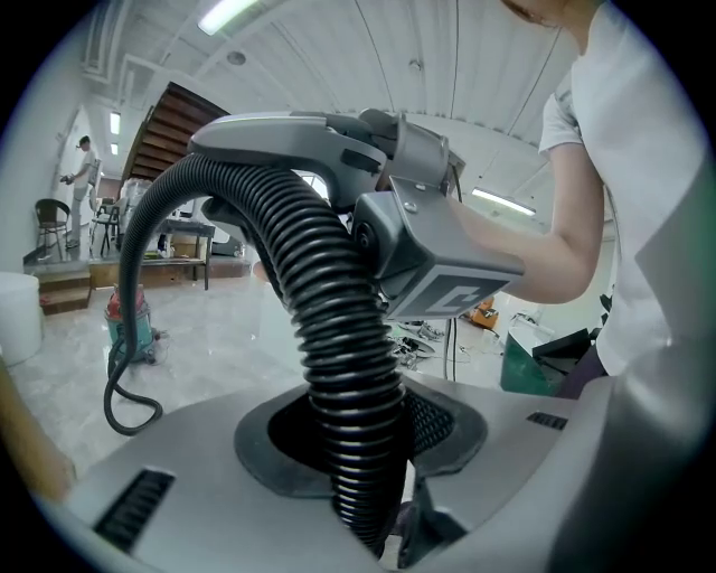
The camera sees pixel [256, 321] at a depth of 162 cm.
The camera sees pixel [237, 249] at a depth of 294 cm.
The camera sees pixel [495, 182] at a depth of 215 cm.
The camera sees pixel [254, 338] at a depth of 135 cm.
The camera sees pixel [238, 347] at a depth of 116 cm.
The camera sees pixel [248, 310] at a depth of 178 cm.
